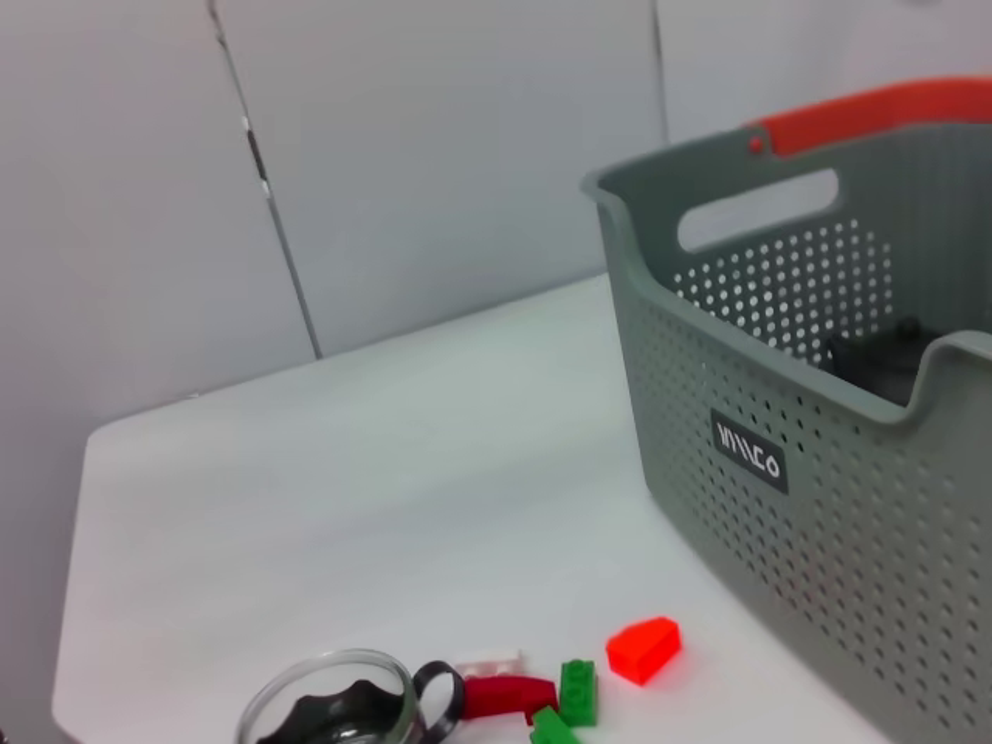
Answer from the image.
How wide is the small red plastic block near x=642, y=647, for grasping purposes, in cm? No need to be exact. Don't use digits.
two centimetres
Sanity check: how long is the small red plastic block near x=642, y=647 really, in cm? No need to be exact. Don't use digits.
four centimetres
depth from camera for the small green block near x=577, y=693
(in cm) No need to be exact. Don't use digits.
forty-four centimetres
